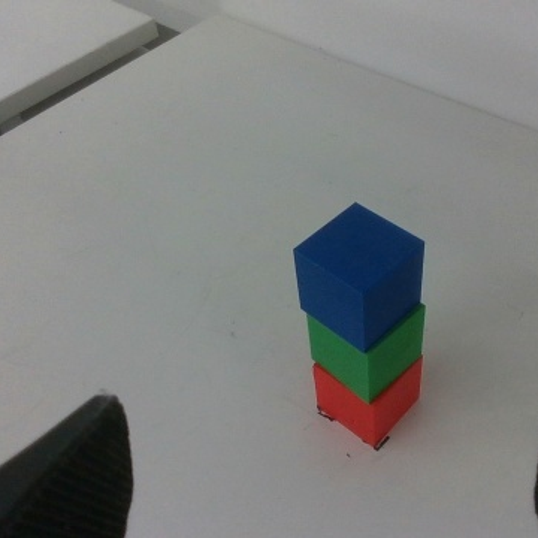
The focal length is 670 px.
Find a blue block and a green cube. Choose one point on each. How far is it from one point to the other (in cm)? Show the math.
Blue block: pixel (359, 260), depth ~ 34.3 cm
Green cube: pixel (365, 371), depth ~ 38.1 cm
Difference across the image ~ 6.2 cm
Depth difference = 38.1 - 34.3 = 3.8 cm
Distance = sqrt(difference across the image**2 + depth difference**2) = sqrt(6.2**2 + 3.8**2) = 7.3 cm
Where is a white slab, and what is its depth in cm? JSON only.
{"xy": [73, 271], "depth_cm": 57.4}
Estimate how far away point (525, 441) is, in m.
0.44
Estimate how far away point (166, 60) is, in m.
0.78
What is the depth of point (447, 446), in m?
0.44
